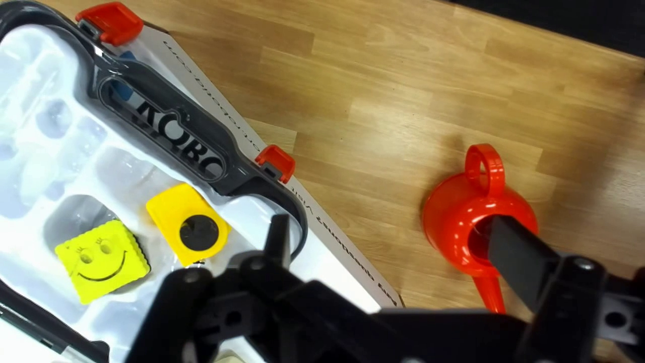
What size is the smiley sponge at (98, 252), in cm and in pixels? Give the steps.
True size ≈ 5.1 cm
Endpoints: (88, 231), (116, 289)
Size in the image = √((116 − 88)² + (289 − 231)²) = 64 px
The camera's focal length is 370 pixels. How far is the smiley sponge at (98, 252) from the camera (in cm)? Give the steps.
Distance = focal length × true size / size in the image = 370 × 5.1 / 64 = 29.5 cm
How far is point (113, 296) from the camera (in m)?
0.30
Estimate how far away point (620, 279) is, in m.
0.12
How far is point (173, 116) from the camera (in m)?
0.27
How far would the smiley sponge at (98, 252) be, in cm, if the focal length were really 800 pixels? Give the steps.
Distance = focal length × true size / size in the image = 800 × 5.1 / 64 = 63.7 cm
